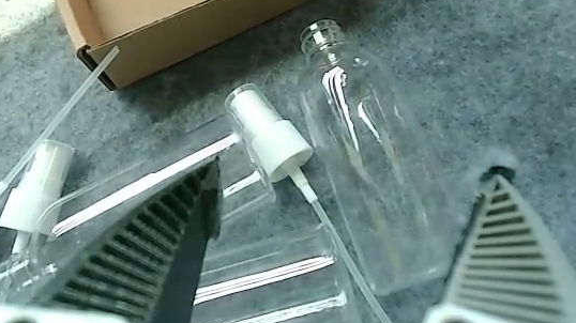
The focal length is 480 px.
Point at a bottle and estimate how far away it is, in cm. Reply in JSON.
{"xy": [365, 139], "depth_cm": 21.3}
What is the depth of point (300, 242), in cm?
20.1
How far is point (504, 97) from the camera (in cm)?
21.1
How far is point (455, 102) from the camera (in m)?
0.21
